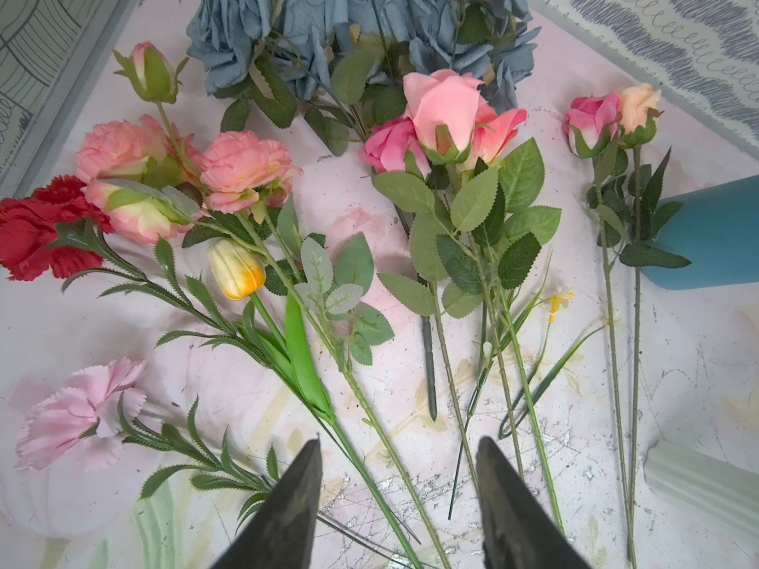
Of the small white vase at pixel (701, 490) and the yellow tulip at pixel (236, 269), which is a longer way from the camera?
The small white vase, it's more distant.

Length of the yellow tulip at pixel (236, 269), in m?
0.043 m or so.

